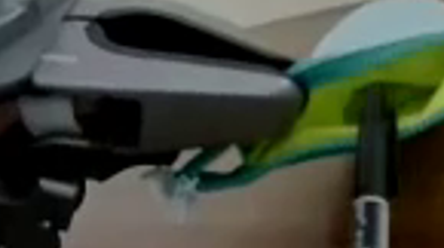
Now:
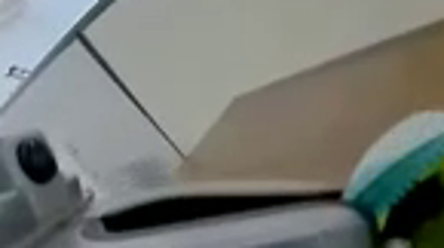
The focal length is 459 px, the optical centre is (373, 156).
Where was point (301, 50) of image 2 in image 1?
[259, 5]
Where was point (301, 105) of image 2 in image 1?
hidden
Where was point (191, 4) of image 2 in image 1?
out of view
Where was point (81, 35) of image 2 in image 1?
out of view
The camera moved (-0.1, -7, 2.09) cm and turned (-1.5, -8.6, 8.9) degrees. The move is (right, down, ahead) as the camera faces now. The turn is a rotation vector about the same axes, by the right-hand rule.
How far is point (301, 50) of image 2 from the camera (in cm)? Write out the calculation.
In image 1: (259, 5)
Lens distortion: too large to triangulate
Depth ≈ 67.6 cm
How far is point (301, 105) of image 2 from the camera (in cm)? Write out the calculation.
In image 1: hidden, so can't triangulate
Depth ≈ 59.7 cm
